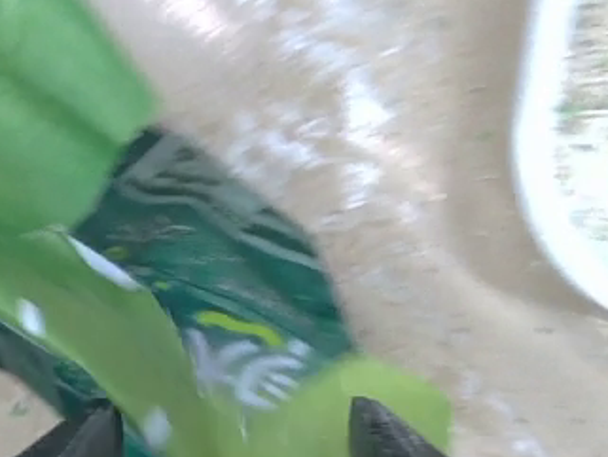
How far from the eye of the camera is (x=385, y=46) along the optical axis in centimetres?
32.9

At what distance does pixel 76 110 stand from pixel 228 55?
157 mm

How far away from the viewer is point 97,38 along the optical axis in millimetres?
182

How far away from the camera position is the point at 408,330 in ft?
1.071

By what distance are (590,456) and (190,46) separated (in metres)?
0.248

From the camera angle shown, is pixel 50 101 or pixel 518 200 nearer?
pixel 50 101

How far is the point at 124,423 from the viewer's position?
0.438 feet

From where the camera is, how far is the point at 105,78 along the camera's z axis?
0.183 metres

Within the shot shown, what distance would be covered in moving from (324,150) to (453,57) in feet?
0.214

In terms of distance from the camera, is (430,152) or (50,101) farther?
(430,152)

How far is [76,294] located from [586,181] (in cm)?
24.0

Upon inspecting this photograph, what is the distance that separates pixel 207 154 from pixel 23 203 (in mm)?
153

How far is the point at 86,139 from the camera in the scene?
0.184 meters

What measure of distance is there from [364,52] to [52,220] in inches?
7.27

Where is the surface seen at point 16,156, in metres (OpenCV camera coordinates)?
(-0.070, -0.018, 0.180)

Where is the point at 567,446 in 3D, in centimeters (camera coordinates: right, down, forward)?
(11.4, 9.5, 32.4)

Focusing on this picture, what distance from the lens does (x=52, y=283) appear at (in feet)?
0.470

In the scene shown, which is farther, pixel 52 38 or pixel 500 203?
pixel 500 203

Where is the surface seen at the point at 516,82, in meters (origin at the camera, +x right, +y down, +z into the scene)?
(0.087, -0.059, 0.327)

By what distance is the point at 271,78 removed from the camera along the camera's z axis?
330mm

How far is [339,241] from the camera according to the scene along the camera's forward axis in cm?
32.8
